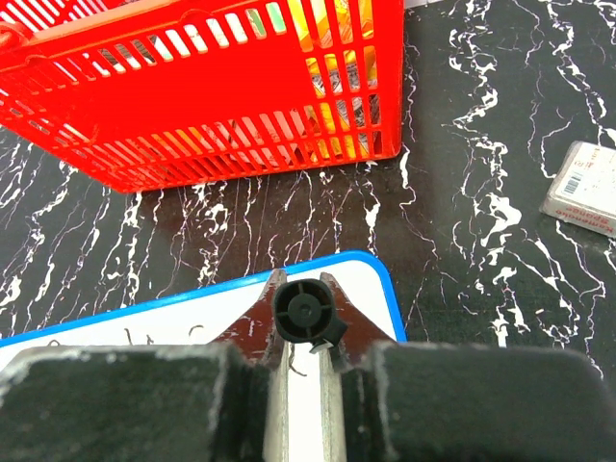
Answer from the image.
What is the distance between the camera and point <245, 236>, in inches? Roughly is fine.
Looks like 17 inches.

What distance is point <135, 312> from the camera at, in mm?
Its depth is about 247 millimetres.

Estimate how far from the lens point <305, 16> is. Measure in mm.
Roughly 258 millimetres from the viewpoint.

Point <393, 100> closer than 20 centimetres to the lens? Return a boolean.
False

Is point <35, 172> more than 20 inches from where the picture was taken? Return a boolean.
True

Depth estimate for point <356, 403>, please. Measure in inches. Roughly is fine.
Depth: 2 inches.

